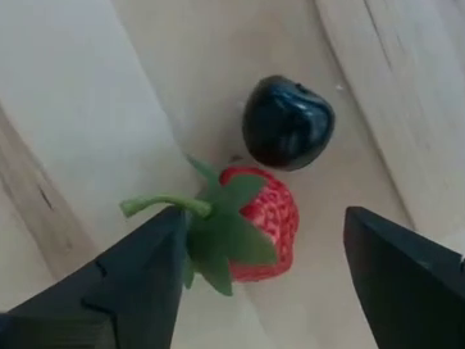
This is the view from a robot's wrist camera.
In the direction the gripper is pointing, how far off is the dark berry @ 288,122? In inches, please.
0.3in.
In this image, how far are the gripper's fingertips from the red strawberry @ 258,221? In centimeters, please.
0.5cm.
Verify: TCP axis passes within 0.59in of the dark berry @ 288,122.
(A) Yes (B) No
B
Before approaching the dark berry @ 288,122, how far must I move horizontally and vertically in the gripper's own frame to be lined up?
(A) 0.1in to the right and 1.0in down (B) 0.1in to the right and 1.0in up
B
